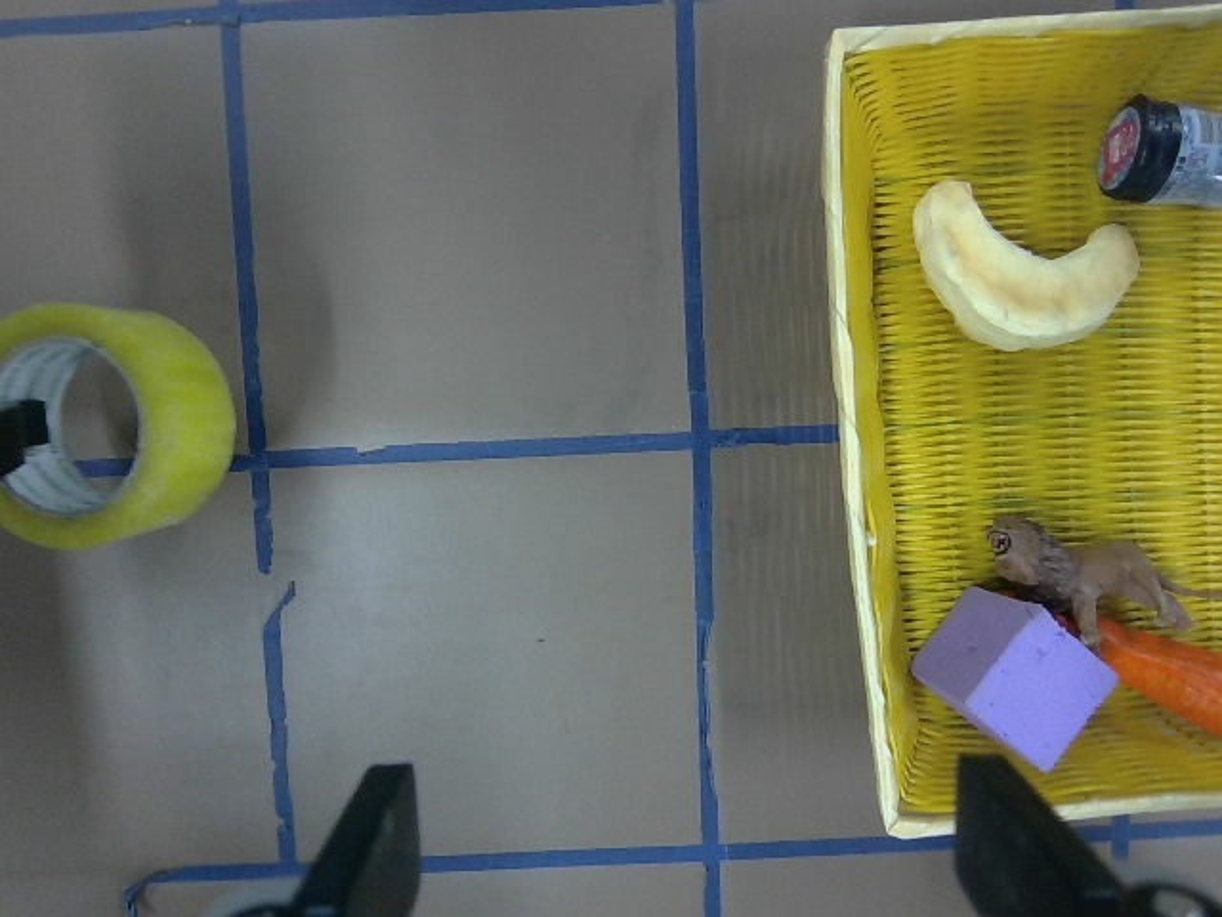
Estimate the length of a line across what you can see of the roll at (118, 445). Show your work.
Physical size ≈ 10.4 cm
Endpoints: (118, 310), (118, 539)
Size in pixels = 539 - 310 = 229 px
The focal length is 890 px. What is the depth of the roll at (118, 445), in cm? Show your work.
Depth = focal length * physical size / size in pixels = 890 * 10.4 / 229 = 40.4 cm
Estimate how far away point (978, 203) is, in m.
0.47
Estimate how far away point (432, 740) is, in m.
0.50
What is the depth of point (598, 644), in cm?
49.6
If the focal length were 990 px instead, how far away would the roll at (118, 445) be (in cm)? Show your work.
Depth = focal length * physical size / size in pixels = 990 * 10.4 / 229 = 45.0 cm
